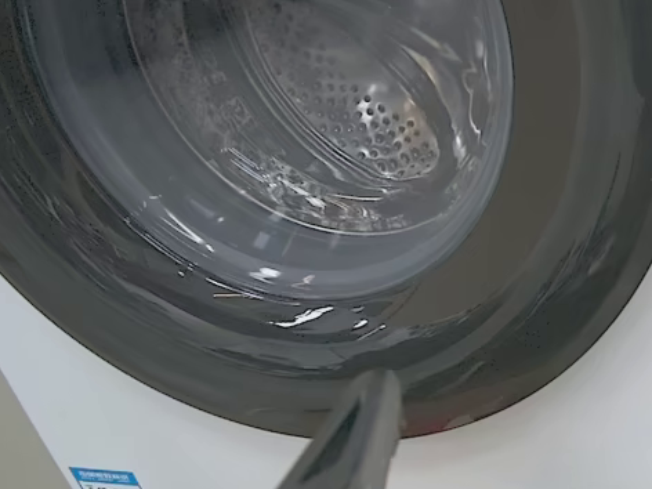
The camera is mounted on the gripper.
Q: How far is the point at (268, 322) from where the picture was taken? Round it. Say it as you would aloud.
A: Forty-nine centimetres
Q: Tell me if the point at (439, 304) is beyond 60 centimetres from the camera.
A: Nope
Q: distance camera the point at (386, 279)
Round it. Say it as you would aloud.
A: Forty-four centimetres
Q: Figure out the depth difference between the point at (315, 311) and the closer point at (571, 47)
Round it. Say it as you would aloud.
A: Seventeen centimetres
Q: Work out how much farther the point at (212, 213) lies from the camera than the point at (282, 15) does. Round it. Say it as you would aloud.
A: Eight centimetres
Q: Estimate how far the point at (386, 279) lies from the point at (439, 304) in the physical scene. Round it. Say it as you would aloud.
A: Four centimetres
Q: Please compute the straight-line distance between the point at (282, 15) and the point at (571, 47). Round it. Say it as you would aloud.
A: Nineteen centimetres
